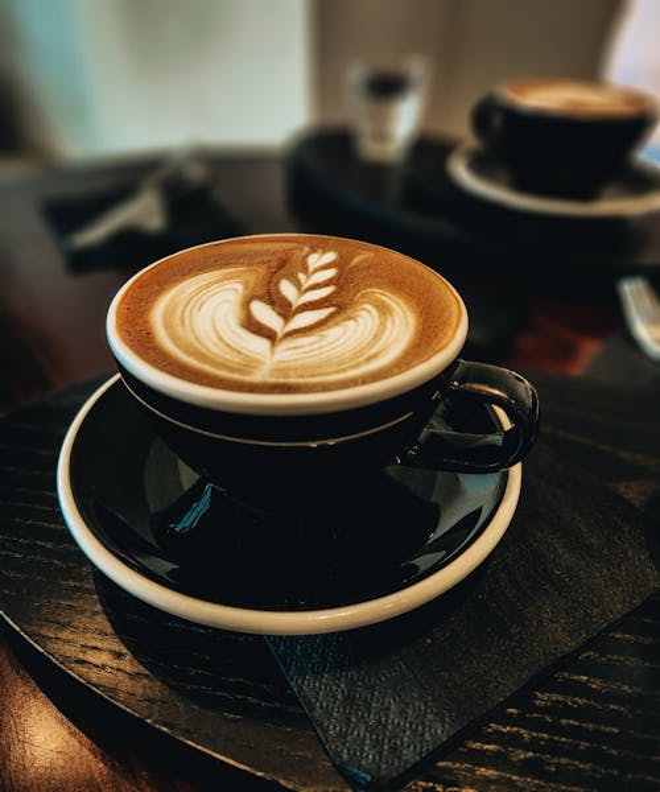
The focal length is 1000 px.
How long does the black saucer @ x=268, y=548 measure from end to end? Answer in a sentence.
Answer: It comes to about 13.8 centimeters.
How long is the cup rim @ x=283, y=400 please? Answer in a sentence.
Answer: I'd guess 9.8 centimeters.
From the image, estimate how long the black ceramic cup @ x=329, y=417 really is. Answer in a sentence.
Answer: It's 12.0 centimeters long.
